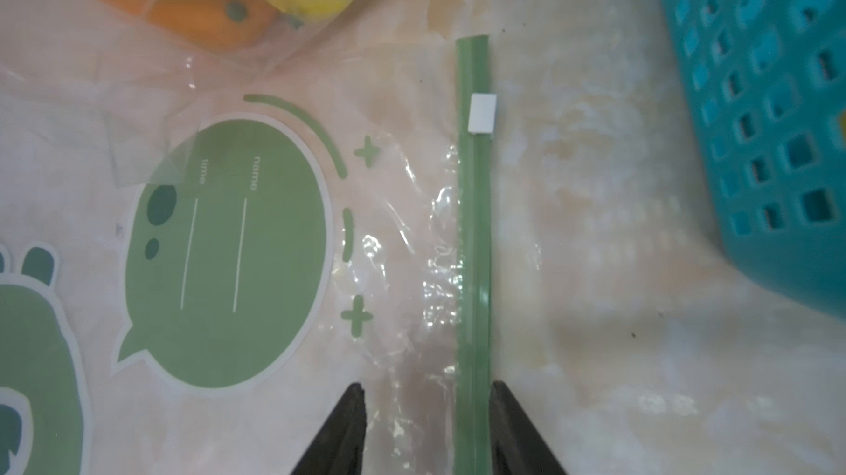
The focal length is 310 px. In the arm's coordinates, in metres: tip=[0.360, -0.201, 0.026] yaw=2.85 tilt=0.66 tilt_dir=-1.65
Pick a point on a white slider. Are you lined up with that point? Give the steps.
White slider: pixel (482, 113)
Going straight down, the gripper lands at: (436, 384)
Gap right in the picture ~ 0.019 m
Gap up in the picture ~ 0.092 m
Picture right, in the arm's axes = (cos(yaw), sin(yaw)) = (cos(2.85), sin(2.85)) = (-0.958, 0.287)
Picture up, in the arm's axes = (-sin(yaw), cos(yaw)) = (-0.287, -0.958)
Move = gap right * picture right + gap up * picture up = 0.019 * (-0.958, 0.287) + 0.092 * (-0.287, -0.958) = (-0.045, -0.083) m
Target = tip + move = (0.360, -0.201) + (-0.045, -0.083) = (0.315, -0.284) m
Length of the move = sqrt((-0.045)**2 + (-0.083)**2) = 0.094 m
Lined up (within 0.02 m)? 0.094 >= 0.02, so no
